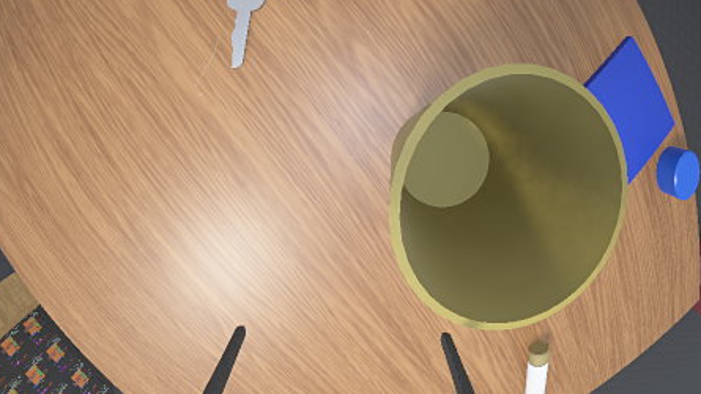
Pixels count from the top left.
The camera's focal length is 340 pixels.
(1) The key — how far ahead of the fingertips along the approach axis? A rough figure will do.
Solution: Around 93mm to go.
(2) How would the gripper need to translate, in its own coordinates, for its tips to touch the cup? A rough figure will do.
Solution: 82mm right, 34mm up and 67mm forward, gripper frame.
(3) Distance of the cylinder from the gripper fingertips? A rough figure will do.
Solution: About 256mm straight-line.
